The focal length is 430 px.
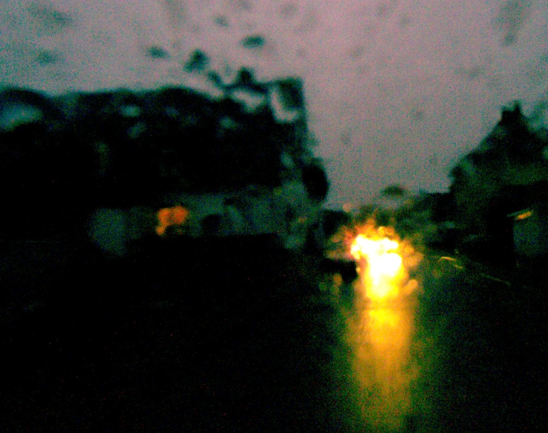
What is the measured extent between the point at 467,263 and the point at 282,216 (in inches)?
471

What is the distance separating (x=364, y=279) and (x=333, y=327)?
9.72 m

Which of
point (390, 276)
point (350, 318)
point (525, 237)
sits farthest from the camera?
point (390, 276)

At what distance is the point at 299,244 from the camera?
24.4 meters

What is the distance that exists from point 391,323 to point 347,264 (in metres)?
10.2

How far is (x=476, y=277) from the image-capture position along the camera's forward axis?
55.9 feet

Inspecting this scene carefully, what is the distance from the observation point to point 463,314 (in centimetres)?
893

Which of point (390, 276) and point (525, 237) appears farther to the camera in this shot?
point (390, 276)

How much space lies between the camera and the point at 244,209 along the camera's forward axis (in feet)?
58.7

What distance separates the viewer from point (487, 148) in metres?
33.2

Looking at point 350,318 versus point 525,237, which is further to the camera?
point 525,237

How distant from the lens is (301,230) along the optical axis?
2549 centimetres

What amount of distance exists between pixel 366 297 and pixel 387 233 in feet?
214

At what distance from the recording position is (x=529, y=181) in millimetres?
31914

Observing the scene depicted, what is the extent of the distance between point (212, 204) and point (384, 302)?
1110 cm

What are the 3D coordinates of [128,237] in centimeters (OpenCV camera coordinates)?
(-564, 89, 1772)

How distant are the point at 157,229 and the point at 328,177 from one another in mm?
29224

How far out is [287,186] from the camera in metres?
21.1

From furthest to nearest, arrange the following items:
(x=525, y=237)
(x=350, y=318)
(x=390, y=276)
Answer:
(x=390, y=276) > (x=525, y=237) > (x=350, y=318)

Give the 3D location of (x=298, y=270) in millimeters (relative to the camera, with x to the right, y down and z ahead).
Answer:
(1328, 2823, 22267)

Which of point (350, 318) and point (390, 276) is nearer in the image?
point (350, 318)

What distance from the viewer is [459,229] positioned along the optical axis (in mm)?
41065

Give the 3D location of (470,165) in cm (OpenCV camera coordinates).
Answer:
(1623, -427, 3397)
